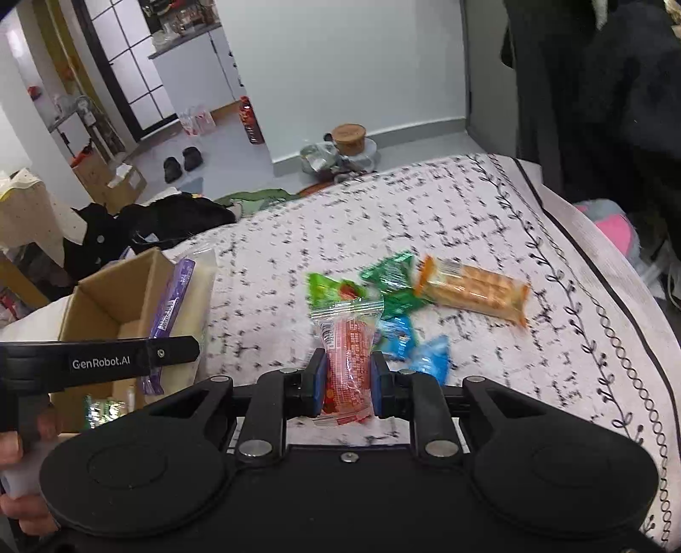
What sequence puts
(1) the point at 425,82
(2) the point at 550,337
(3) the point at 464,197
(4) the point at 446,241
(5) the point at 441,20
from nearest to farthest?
1. (2) the point at 550,337
2. (4) the point at 446,241
3. (3) the point at 464,197
4. (5) the point at 441,20
5. (1) the point at 425,82

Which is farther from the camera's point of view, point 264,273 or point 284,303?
point 264,273

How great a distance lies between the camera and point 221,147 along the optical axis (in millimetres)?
1719

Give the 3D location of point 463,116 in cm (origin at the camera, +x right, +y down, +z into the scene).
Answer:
(53.1, -76.8, 128.0)

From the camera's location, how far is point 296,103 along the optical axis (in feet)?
3.79

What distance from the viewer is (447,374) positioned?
0.23 metres

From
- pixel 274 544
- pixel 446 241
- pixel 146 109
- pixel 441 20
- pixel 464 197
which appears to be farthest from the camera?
pixel 146 109

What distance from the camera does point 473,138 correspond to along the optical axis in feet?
4.20

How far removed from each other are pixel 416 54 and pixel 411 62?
0.146ft

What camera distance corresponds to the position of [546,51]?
21.6cm

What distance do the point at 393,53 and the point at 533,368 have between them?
1.27 meters

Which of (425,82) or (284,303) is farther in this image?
(425,82)

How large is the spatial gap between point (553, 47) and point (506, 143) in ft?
3.16

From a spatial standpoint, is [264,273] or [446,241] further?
[264,273]

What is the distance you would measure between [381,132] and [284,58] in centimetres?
53.6

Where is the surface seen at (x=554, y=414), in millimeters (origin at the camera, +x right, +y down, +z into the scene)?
(49, 32, 60)

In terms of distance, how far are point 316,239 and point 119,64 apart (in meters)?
3.14

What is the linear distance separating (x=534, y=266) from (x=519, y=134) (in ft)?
0.75

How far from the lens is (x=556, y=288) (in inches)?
9.95

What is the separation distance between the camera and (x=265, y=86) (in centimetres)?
107.4

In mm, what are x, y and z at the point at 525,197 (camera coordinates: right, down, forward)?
(218, -103, 341)

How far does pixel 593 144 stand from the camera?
0.24 m

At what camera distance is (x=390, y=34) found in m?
0.96
